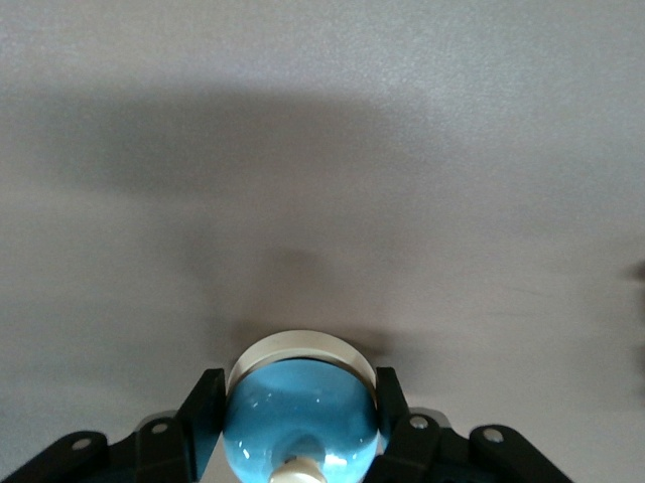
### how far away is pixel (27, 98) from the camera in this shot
approx. 12.5 centimetres

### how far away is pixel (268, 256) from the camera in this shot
approx. 14.3 centimetres

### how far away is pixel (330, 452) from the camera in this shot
approx. 12.3 centimetres

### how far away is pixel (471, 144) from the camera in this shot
approx. 13.1 centimetres

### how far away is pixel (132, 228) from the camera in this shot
approx. 13.9 centimetres

